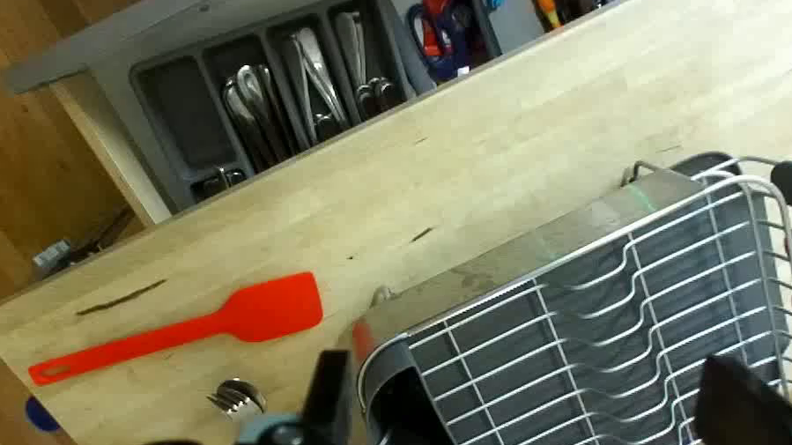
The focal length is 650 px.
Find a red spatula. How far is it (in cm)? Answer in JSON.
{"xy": [276, 307], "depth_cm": 57.5}
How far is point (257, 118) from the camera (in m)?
0.66
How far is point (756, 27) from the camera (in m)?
0.54
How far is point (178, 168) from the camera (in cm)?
67.1
